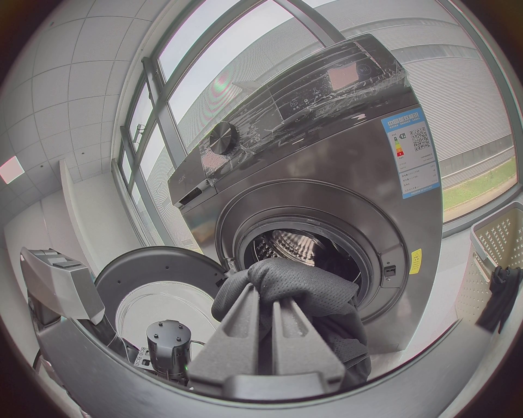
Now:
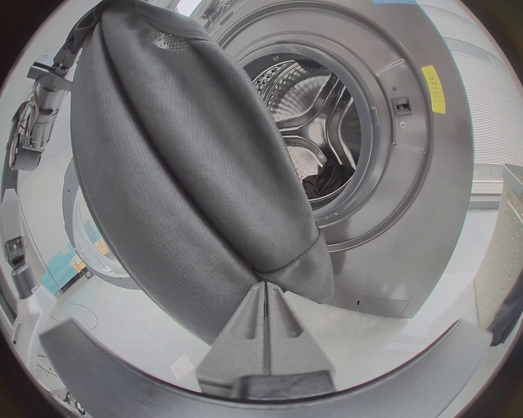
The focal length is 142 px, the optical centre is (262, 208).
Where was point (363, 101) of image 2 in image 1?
[367, 269]
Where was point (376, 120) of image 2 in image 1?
[372, 277]
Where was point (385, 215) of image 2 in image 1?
[374, 314]
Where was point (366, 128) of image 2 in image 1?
[365, 281]
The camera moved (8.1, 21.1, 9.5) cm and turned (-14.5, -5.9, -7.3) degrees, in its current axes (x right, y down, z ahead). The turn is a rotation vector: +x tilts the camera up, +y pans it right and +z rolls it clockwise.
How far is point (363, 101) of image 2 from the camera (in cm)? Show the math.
Match in image 1: (367, 269)
Lens distortion: too large to triangulate
Depth by eye ≈ 12.0 cm
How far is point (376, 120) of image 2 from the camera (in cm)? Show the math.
Match in image 1: (372, 277)
Lens distortion: too large to triangulate
Depth by eye ≈ 12.3 cm
